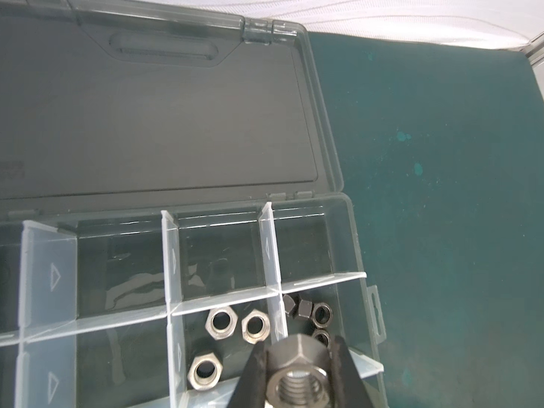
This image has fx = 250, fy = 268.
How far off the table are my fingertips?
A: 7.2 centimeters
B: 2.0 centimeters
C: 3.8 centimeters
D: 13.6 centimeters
D
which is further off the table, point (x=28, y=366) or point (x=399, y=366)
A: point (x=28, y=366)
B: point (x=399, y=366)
A
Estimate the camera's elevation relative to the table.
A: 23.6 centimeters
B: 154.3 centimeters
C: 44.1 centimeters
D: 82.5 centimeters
A
